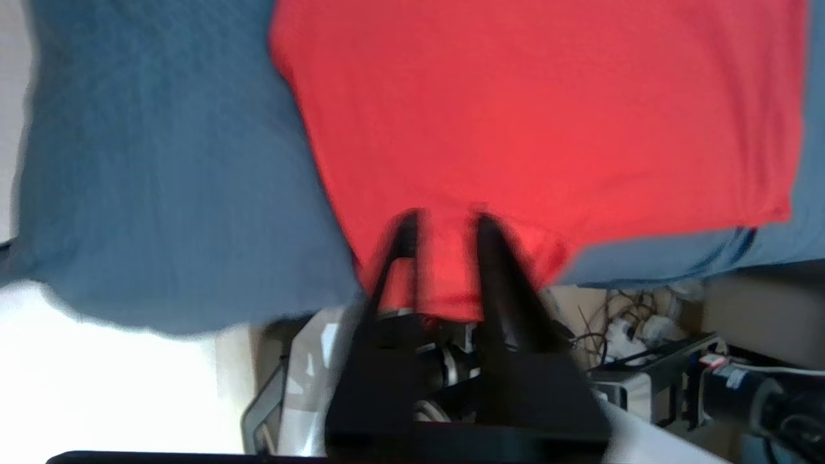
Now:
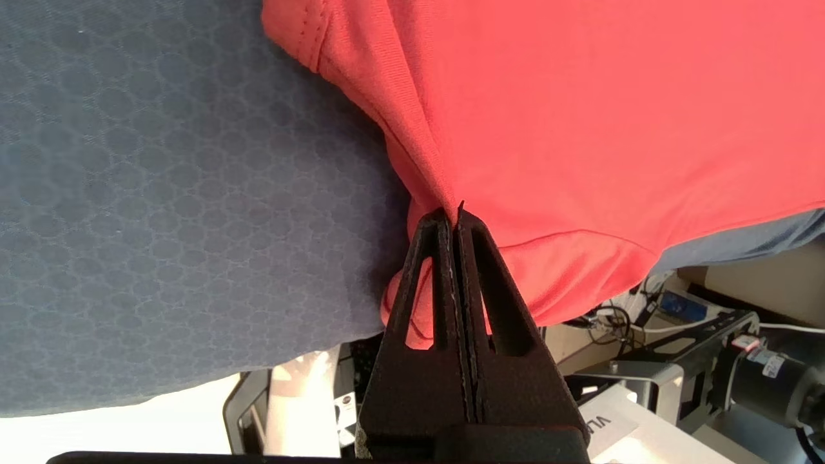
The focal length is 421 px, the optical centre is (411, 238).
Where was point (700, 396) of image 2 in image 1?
[675, 411]
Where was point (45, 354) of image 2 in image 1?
[177, 261]
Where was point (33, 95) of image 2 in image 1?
[201, 114]
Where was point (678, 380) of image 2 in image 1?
[646, 387]
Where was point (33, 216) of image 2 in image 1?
[188, 176]
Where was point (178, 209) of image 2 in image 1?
[259, 178]
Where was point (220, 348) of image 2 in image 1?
[270, 276]
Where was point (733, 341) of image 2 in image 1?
[700, 359]
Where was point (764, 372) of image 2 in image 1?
[728, 384]
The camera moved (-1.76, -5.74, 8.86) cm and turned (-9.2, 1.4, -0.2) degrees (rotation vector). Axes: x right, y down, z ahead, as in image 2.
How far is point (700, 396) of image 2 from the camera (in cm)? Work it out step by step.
Same point in image 1: (675, 411)
Lens distortion: small
With the camera's turn undone = (675, 411) rotated by (9.2, -1.4, 0.2) degrees = (648, 335)
Disparity in y = 335 - 396 = -61 px
Pixels from centre = 335 - 238 = 97 px
Depth = (focal length · move down - pixels from centre · move ahead) / disparity = (421 · (-5.74) - 97 · 8.86) / (-61) = (-2416.54 - 859.42) / (-61) = -3275.96 / (-61) = 53.7 cm
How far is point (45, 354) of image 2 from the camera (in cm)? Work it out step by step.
Same point in image 1: (177, 261)
Lens distortion: small
With the camera's turn undone = (177, 261) rotated by (9.2, -1.4, 0.2) degrees = (162, 192)
Disparity in y = 192 - 354 = -162 px
Pixels from centre = 192 - 238 = -46 px
Depth = (focal length · move down - pixels from centre · move ahead) / disparity = (421 · (-5.74) - (-46) · 8.86) / (-162) = (-2416.54 - (-407.56)) / (-162) = -2008.98 / (-162) = 12.4 cm
